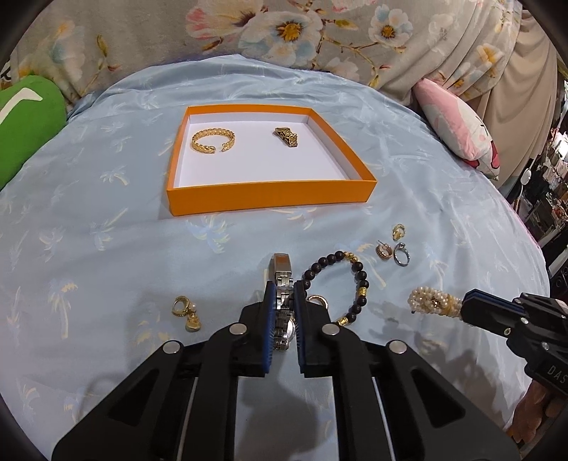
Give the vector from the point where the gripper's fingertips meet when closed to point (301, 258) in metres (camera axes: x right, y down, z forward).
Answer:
(0.014, -0.012, 0.041)

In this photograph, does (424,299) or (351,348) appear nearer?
(351,348)

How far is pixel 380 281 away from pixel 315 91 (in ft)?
1.526

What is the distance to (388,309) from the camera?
153mm

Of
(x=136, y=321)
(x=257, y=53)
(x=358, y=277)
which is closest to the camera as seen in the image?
(x=136, y=321)

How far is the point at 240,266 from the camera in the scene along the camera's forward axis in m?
0.158

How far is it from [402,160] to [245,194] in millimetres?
312

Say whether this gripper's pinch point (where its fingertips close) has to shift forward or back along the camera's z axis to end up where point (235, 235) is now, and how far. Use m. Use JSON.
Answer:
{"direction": "forward", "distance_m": 0.045}

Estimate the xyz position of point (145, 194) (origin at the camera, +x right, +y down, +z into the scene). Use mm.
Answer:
(-142, -37, 189)

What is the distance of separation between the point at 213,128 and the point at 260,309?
0.268m

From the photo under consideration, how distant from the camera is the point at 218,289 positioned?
14.3cm

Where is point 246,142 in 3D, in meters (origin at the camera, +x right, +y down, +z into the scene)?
(-0.051, -0.119, 0.277)

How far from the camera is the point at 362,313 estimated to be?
0.149 m

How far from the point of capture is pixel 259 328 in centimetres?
8.1

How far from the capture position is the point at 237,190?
176 millimetres

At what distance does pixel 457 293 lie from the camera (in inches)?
6.78

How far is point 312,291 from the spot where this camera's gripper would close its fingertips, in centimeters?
3.4

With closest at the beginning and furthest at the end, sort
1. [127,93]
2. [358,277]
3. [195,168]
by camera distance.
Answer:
[358,277], [195,168], [127,93]

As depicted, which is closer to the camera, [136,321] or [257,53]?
[136,321]

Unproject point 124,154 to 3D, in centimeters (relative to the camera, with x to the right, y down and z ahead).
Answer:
(-22.0, -10.5, 22.9)

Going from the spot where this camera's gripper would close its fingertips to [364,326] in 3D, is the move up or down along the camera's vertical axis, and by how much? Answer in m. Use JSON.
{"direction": "down", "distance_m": 0.037}

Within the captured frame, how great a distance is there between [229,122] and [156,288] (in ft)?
0.898

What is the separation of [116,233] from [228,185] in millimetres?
112

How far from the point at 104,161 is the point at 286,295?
29.4 centimetres

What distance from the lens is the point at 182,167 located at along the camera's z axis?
0.220 m

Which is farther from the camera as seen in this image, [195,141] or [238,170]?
[195,141]

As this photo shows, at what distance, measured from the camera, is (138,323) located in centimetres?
11.3
